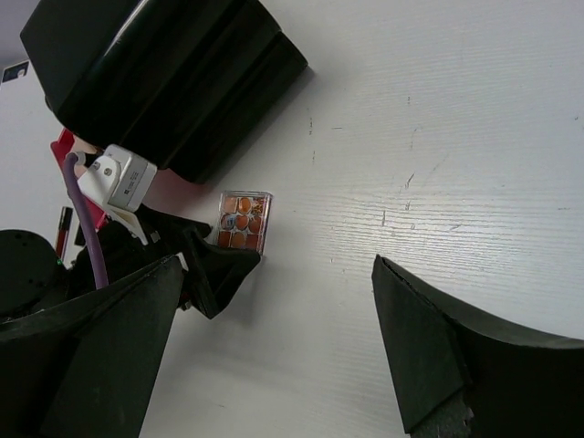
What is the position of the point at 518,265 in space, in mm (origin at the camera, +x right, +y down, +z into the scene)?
(179, 33, 280)

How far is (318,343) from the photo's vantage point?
0.347 metres

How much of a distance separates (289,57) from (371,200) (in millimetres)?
171

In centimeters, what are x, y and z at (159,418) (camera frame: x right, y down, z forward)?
(-16.0, 23.3, 42.5)

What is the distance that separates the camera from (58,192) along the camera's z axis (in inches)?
24.45

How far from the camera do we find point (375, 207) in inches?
13.59

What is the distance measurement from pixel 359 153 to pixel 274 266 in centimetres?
14.9

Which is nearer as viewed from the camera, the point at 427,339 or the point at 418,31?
the point at 427,339

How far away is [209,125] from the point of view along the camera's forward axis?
379 millimetres

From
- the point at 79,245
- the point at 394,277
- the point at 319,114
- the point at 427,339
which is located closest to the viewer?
the point at 427,339

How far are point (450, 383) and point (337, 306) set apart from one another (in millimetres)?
270

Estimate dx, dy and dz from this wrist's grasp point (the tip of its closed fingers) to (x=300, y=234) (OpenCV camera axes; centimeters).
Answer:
(1.5, -0.5, 23.0)

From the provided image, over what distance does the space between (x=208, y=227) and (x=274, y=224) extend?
0.288ft

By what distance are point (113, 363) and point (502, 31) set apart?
388 millimetres

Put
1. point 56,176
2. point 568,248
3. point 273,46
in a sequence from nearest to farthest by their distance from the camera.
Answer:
1. point 568,248
2. point 273,46
3. point 56,176

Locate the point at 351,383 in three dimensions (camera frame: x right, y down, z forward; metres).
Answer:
(0.054, 0.146, 0.325)

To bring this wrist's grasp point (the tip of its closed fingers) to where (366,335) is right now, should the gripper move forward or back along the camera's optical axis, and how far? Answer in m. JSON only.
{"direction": "forward", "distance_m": 0.177}

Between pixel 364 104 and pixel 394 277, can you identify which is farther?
pixel 364 104

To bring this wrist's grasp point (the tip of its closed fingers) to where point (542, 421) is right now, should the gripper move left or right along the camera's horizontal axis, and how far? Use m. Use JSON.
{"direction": "right", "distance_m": 0.045}

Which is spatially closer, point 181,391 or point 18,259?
point 18,259

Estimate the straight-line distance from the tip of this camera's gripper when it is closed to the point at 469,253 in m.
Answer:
0.216

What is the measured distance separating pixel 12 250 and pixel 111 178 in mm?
75

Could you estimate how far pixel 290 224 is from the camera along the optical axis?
0.387 meters

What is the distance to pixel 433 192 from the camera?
32.2 centimetres

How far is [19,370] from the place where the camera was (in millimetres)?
61

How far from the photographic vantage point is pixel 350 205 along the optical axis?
35.8cm

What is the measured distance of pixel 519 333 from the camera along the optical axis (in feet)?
0.239
